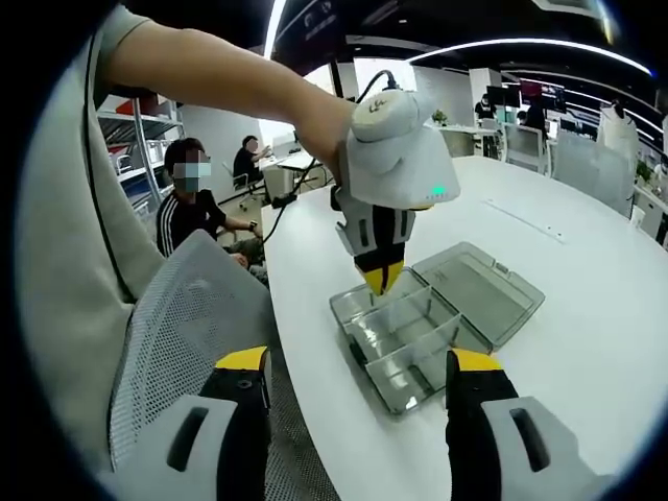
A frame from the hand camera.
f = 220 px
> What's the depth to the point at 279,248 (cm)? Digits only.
48.8
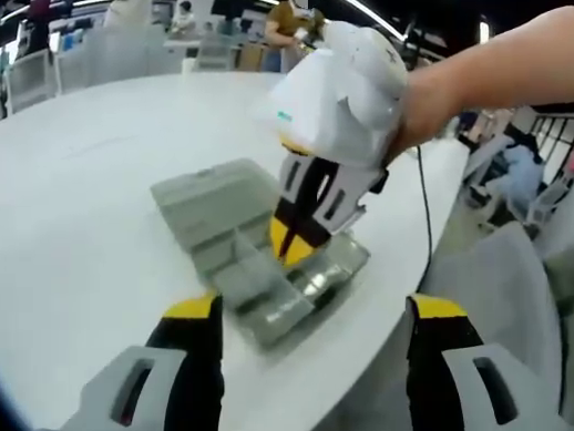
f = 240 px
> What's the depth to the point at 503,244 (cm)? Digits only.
20.7
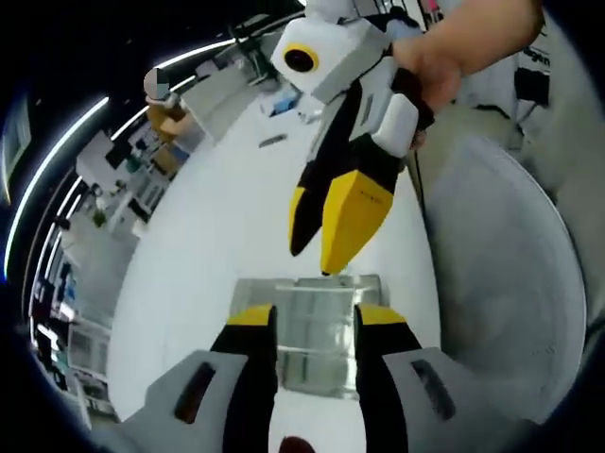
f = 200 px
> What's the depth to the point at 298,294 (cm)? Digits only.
26.9
